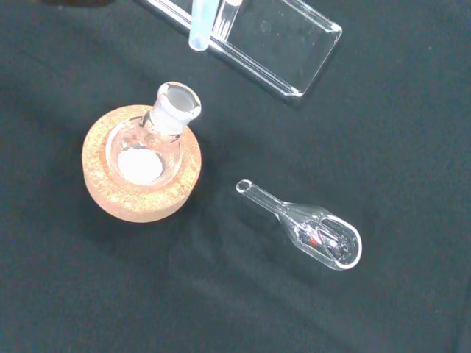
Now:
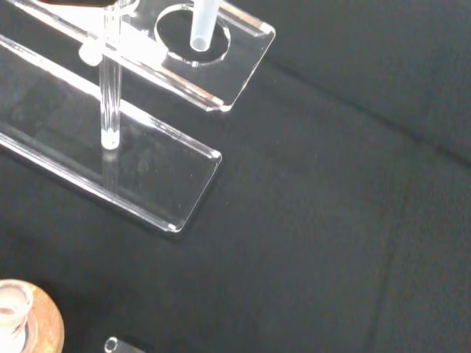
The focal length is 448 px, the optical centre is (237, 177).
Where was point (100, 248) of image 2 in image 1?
[225, 100]
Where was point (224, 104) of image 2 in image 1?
out of view
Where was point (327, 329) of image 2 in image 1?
[443, 209]
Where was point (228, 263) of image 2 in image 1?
[347, 135]
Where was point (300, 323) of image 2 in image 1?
[417, 200]
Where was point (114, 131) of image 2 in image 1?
out of view
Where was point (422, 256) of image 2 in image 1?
out of view
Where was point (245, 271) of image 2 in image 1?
[364, 145]
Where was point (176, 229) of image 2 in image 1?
[298, 94]
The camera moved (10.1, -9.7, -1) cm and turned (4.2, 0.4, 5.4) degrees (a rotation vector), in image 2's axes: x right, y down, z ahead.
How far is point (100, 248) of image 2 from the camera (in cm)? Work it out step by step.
In image 1: (225, 100)
Lens distortion: small
Corrected for the turn = (225, 100) rotated by (-4.2, -0.4, -5.4) degrees = (216, 135)
Disparity in x = 216 - 100 = 116 px
Pixels from centre = 216 - 237 = -21 px
Depth = (focal length × move right - pixels from centre × move ahead) / disparity = (448 × 10.1 - (-21) × (-1)) / 116 = (4524.8 - 21) / 116 = 4503.8 / 116 = 38.8 cm
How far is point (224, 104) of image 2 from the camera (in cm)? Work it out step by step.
In image 1: out of view, so can't triangulate
Estimated depth ≈ 26.0 cm
